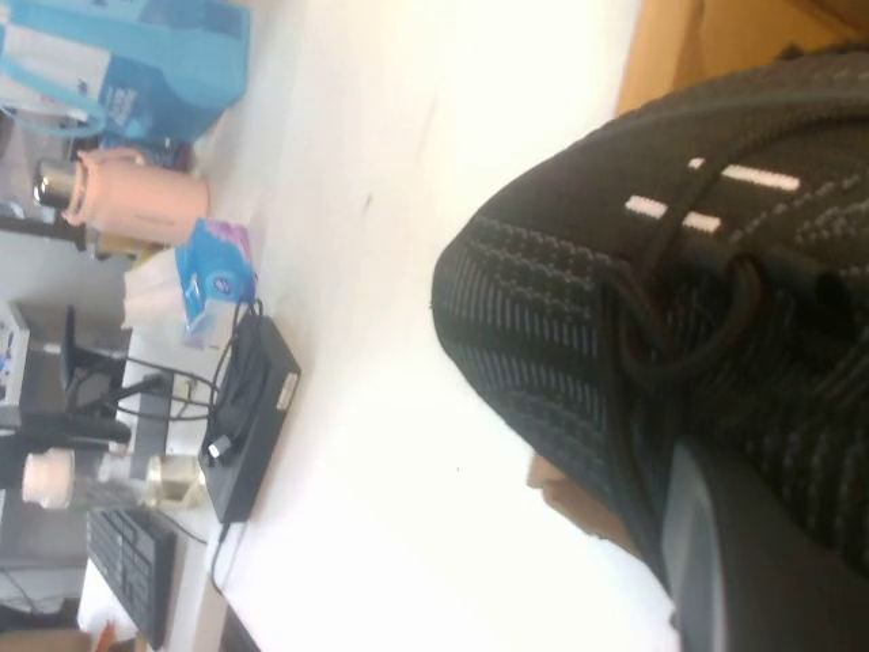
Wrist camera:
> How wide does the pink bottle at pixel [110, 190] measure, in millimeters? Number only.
119
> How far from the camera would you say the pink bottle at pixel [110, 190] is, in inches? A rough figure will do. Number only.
41
